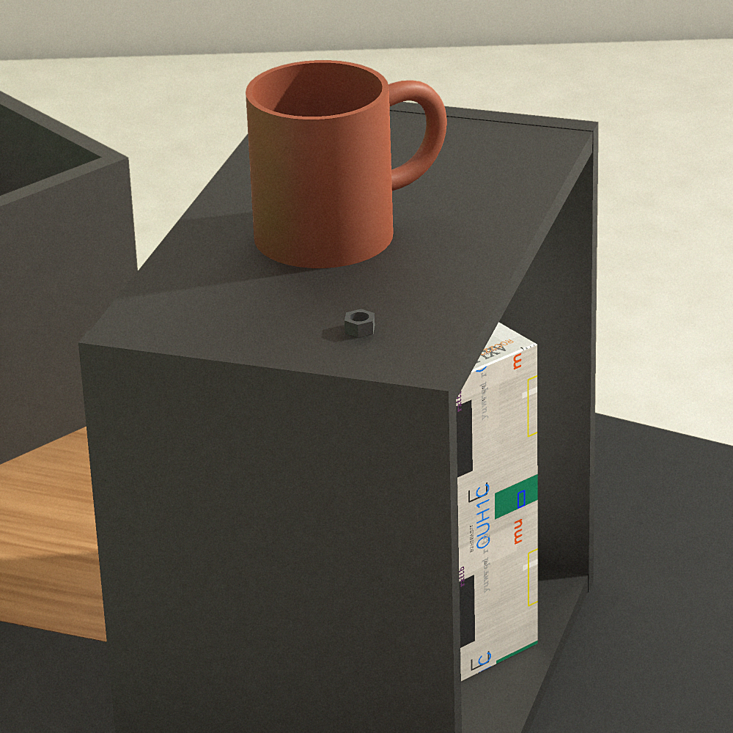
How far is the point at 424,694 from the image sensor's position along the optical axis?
50.94 inches

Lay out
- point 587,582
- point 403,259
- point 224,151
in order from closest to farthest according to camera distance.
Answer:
point 403,259 → point 587,582 → point 224,151

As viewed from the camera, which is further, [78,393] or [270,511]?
[78,393]

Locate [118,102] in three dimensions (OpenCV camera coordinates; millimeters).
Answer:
(-392, -417, 4404)

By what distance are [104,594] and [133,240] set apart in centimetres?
43.5

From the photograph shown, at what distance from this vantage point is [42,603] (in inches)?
62.17

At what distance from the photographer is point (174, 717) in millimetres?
1347

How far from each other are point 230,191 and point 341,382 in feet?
0.640

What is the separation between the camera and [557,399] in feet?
4.974

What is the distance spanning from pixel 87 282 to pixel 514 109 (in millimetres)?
2684

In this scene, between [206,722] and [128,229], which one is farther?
[128,229]

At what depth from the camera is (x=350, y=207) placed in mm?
1297

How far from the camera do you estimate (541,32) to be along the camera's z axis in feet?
14.892

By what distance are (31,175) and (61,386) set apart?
14.2 centimetres

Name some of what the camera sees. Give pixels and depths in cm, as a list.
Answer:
- mug (330, 160): 128.2 cm

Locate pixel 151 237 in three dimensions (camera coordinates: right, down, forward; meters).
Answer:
(-0.308, -0.185, 3.998)

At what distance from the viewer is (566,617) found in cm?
153.3

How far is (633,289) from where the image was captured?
381.8 cm
